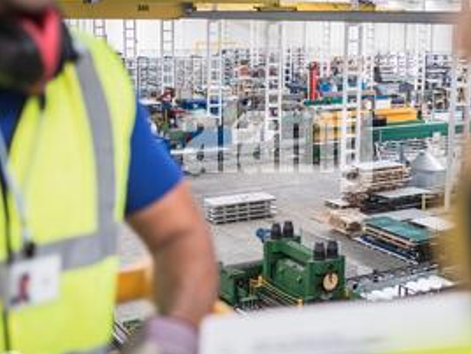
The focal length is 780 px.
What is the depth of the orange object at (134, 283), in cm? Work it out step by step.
Edge pixels: (138, 263), (138, 300)
Real size ≈ 7.9 cm
Apparent size = 300 − 263 = 37 px
Distance from the camera = focal length × real size ÷ apparent size = 780 × 7.9 ÷ 37 = 166.5 cm
